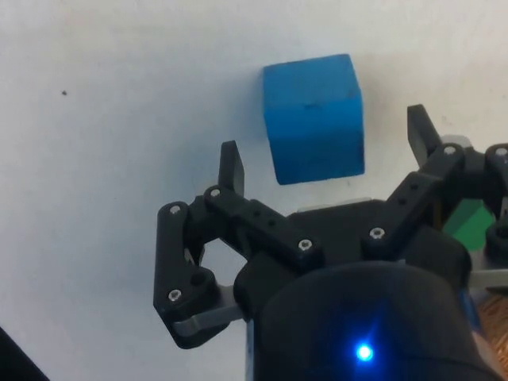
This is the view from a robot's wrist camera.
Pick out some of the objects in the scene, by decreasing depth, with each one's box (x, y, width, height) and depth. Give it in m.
green block: [443, 199, 52, 52]; 0.290 m
blue cube: [264, 55, 100, 129]; 0.237 m

